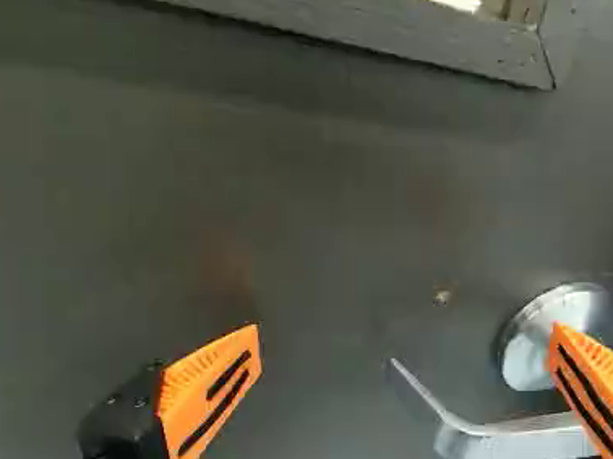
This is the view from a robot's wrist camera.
distance camera the surface at (573, 437)
Use mm. -> Estimated at 151 millimetres.
Is the surface at (401, 441) or is the surface at (527, 260) the farther one from the camera? -> I think the surface at (401, 441).
Report the depth value at the surface at (602, 427). Use mm. -> About 113 millimetres from the camera.
